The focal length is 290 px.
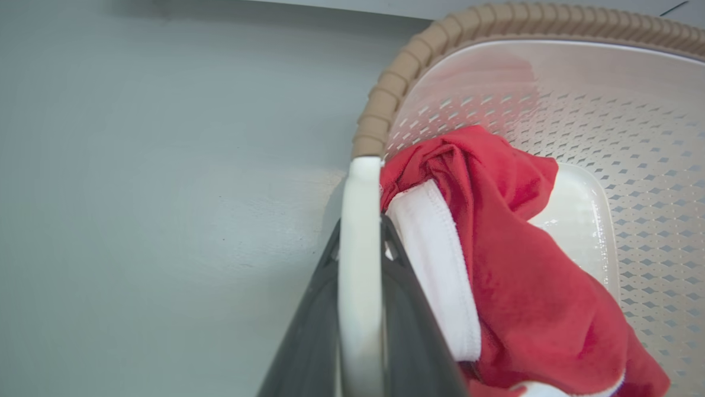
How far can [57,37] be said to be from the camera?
0.242m

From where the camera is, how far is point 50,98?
0.239 m

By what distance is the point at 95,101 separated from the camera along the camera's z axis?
242 millimetres

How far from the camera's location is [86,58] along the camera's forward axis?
244mm

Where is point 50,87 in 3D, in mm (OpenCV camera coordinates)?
(-253, -93, 240)

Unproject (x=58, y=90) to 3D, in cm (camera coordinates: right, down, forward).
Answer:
(-24.6, -9.0, 24.0)

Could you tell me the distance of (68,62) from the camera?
24.3cm

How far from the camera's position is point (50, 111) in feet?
0.777

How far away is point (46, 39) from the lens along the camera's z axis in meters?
0.241

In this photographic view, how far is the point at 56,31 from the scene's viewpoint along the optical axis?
0.794ft

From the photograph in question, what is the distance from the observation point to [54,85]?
24.0 centimetres
